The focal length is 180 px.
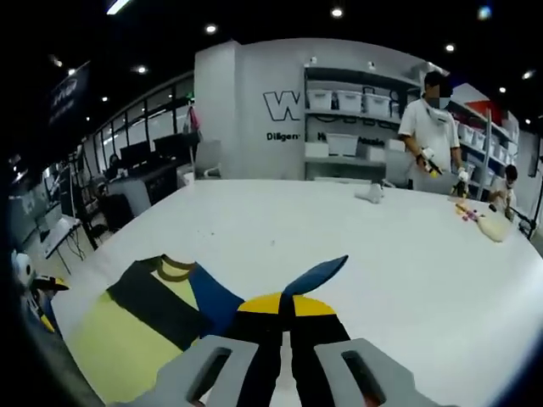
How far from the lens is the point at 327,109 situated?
1.672 meters

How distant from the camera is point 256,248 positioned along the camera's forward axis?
0.483 m

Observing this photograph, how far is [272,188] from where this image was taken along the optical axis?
0.909m

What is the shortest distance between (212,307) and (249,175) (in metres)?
2.627

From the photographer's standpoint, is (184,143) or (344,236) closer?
(344,236)

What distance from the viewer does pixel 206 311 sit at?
29.1 cm

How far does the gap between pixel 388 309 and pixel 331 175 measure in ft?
7.716

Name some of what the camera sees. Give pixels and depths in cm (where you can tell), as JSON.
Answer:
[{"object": "white cloth", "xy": [371, 193], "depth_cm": 75.5}, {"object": "shirt", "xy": [119, 335]}]

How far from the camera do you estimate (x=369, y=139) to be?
7.332 ft

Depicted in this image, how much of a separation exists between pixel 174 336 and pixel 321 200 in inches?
27.93

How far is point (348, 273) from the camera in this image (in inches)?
15.17

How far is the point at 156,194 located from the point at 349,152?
2538 mm

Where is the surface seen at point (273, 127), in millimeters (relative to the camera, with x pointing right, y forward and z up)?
(-121, 2421, 1238)

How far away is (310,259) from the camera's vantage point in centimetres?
43.6

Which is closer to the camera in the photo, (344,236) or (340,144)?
(344,236)

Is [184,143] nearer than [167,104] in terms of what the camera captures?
Yes

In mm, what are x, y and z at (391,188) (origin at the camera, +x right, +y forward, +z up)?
(641, 907, 138)

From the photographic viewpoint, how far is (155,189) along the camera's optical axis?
1900 mm
